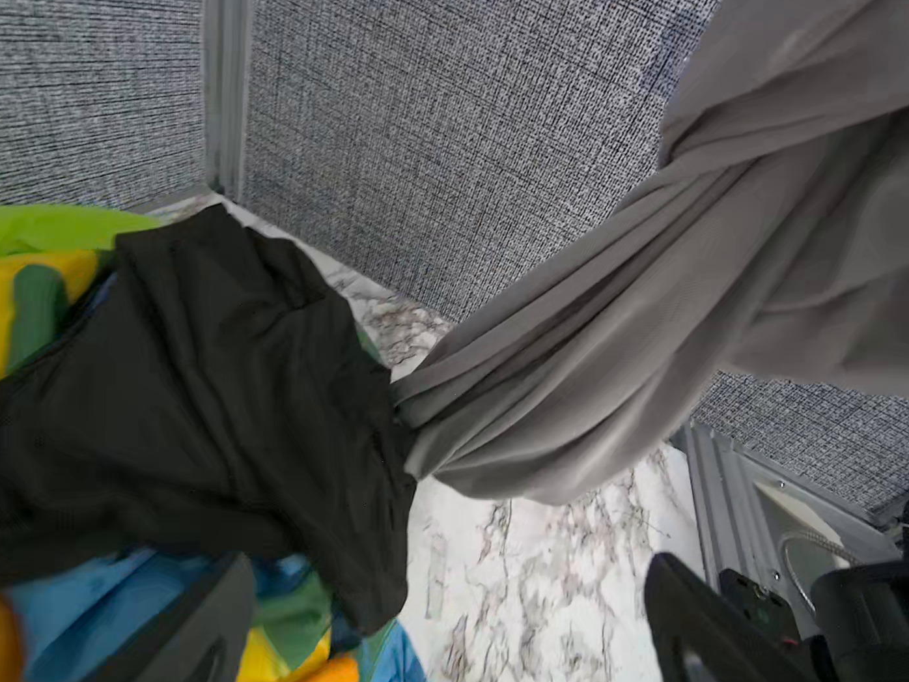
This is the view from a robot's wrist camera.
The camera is 330 mm above the table.
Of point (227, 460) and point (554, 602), point (227, 460) is higher.
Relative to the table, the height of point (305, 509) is 117 mm.
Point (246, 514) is 108 mm above the table.
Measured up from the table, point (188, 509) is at 110 mm.
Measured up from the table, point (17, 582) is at 104 mm.
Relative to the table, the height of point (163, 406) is 136 mm.
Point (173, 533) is 103 mm above the table.
